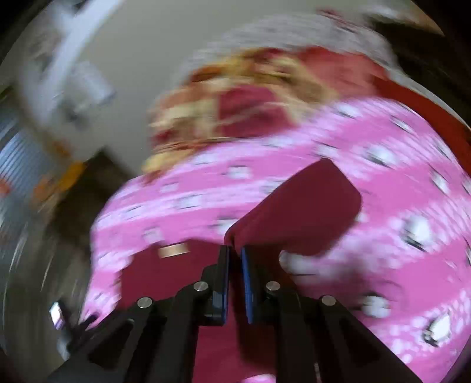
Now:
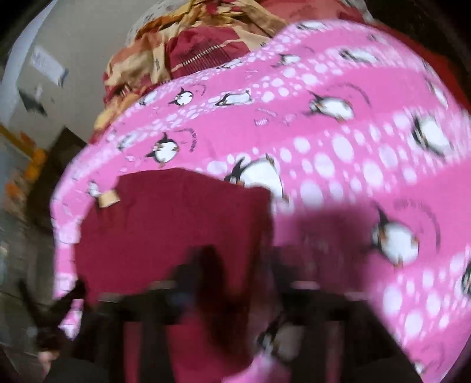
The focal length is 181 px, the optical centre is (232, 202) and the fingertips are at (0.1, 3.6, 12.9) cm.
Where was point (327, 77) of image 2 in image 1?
[353, 180]
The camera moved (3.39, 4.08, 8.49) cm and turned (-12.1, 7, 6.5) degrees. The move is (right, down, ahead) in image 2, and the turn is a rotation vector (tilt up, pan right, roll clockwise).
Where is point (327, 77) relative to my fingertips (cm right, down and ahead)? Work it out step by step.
Match in image 1: (353, 180)
Lens distortion: too large to triangulate
Depth ≈ 15.1 cm
Right of the camera ≈ 11.0 cm
Down from the camera ≈ -14.6 cm
From the fingertips = (right, down, depth) - fingertips = (11.0, -14.6, 15.1) - (0.1, 3.6, 12.9) = (10.9, -18.2, 2.2) cm
Between the fingers? no
